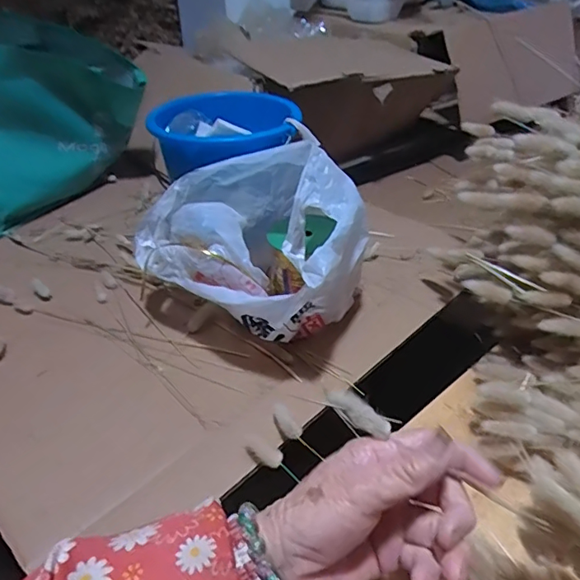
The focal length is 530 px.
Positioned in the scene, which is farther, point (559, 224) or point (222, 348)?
point (222, 348)

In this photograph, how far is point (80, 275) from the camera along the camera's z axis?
0.755 metres

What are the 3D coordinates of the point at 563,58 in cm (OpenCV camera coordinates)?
(74.6, -63.3, 143.7)

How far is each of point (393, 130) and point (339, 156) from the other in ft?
0.558

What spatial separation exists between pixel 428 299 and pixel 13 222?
0.671 meters

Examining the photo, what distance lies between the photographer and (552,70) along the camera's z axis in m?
1.421

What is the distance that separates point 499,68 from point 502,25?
0.108m

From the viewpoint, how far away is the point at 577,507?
0.285 meters

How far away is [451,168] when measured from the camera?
137.5 centimetres

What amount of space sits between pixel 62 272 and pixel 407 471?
637 mm

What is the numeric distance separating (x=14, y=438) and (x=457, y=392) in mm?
467

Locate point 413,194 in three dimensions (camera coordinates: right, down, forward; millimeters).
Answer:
(290, -224, 1230)

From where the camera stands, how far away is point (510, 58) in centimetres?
137.8

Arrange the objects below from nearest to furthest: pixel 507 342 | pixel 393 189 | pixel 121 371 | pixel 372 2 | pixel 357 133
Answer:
pixel 121 371 < pixel 507 342 < pixel 357 133 < pixel 393 189 < pixel 372 2

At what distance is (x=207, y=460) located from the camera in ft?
1.633

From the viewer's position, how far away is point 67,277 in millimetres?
754

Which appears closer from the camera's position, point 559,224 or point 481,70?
point 559,224

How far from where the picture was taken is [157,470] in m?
0.489

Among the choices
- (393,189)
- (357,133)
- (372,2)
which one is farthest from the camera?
(372,2)

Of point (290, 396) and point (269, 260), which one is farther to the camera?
point (269, 260)

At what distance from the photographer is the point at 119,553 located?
27.7 centimetres

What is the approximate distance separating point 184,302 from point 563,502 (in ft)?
1.686

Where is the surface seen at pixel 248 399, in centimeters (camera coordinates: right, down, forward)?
(-4.4, 11.6, 55.3)
